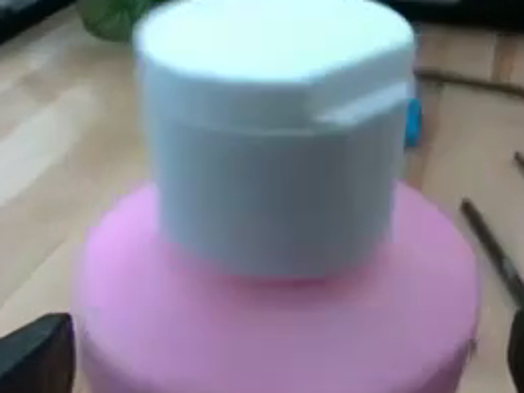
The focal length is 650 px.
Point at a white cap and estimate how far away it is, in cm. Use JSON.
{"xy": [276, 61], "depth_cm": 5.7}
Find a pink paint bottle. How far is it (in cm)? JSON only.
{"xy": [280, 287], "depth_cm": 6.7}
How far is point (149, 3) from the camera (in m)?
0.452
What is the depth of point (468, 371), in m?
0.234
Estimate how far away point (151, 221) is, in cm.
7.7
